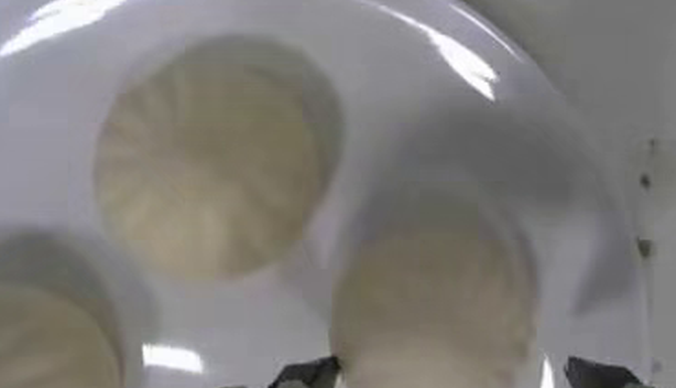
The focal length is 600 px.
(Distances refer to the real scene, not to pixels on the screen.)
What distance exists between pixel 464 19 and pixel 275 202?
0.098 m

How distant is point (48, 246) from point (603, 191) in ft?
0.714

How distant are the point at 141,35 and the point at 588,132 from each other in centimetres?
17.3

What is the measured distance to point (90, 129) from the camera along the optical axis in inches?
9.54

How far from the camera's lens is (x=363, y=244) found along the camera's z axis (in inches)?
9.56

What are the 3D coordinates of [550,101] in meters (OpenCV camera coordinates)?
(0.083, -0.036, 0.226)

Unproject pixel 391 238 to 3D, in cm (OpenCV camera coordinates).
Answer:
(2.3, 1.9, 25.0)

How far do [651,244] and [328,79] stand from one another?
15.7cm

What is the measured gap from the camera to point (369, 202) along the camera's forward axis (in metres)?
0.244

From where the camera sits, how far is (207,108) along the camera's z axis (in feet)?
0.761

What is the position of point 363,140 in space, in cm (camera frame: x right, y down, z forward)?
(1.1, -2.1, 24.3)

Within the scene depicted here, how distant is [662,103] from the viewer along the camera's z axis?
25.0 cm

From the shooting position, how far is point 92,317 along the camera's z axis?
0.246m

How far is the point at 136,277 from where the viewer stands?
0.246 metres

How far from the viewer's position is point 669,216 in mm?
249

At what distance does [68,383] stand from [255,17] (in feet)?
0.487

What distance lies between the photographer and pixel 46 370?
0.223 metres

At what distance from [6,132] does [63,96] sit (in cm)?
2.4
